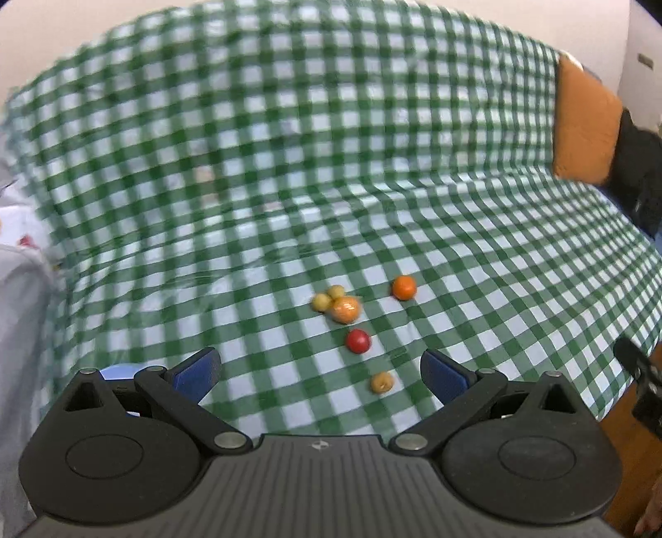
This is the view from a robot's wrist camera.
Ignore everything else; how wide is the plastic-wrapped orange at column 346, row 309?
42 mm
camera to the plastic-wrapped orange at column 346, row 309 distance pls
413 mm
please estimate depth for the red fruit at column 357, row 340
388 mm
